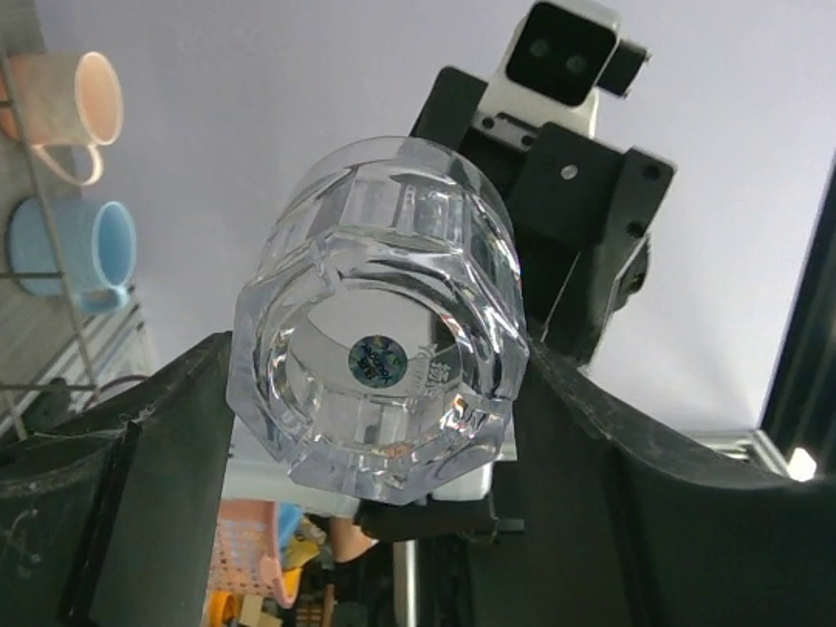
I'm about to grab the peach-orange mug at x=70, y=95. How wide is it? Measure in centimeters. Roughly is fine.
10 centimeters
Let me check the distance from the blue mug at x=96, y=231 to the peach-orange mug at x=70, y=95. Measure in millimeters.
128 millimeters
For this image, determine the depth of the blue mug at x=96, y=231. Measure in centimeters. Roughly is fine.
59 centimeters
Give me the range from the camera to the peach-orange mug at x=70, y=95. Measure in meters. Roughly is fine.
0.55 meters
